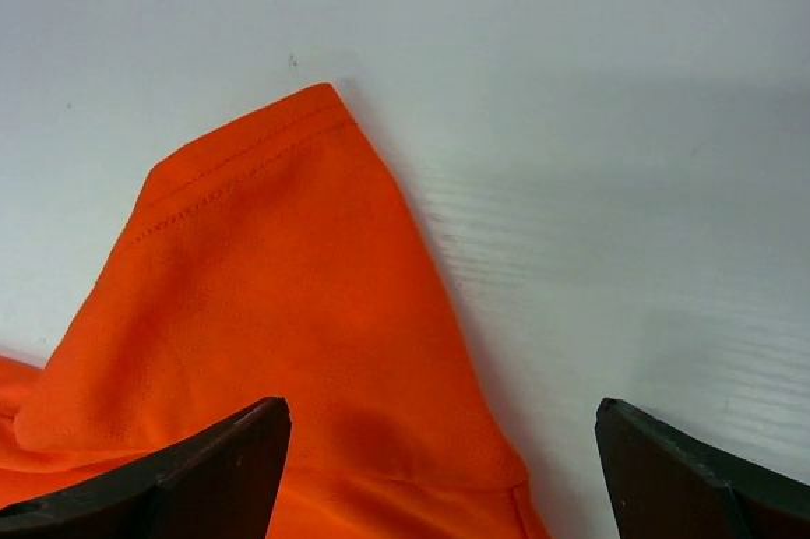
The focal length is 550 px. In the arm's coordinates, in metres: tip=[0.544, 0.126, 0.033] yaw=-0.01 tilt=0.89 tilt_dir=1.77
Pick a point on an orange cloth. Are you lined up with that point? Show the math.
Orange cloth: pixel (268, 271)
Going straight down, the gripper lands at: (450, 404)
Offset right in the image ~ -0.061 m
Offset up in the image ~ 0.041 m
Image right, in the arm's axes = (cos(yaw), sin(yaw)) = (cos(-0.01), sin(-0.01)) = (1.000, -0.010)
Image up, in the arm's axes = (-sin(yaw), cos(yaw)) = (0.010, 1.000)
Move = offset right * image right + offset up * image up = -0.061 * (1.000, -0.010) + 0.041 * (0.010, 1.000) = (-0.061, 0.042) m
New position = tip + move = (0.544, 0.126) + (-0.061, 0.042) = (0.483, 0.168) m
Distance to move = sqrt((-0.061)**2 + 0.042**2) = 0.074 m
Lined up (within 0.02 m)? 0.074 >= 0.02, so no
